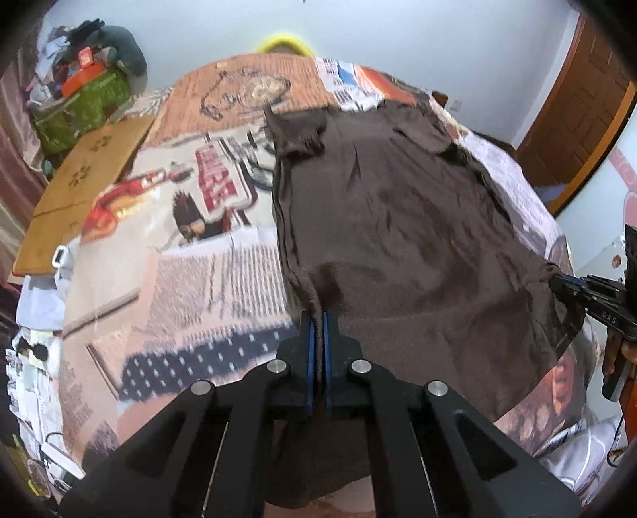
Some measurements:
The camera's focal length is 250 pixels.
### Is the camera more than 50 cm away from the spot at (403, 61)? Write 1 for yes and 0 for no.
1

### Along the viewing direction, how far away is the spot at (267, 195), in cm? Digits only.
24.7

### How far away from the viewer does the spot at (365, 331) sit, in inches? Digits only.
6.1

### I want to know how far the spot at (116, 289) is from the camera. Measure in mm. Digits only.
183

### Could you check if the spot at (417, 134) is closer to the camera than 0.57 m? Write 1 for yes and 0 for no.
1

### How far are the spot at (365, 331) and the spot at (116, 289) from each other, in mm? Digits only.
239

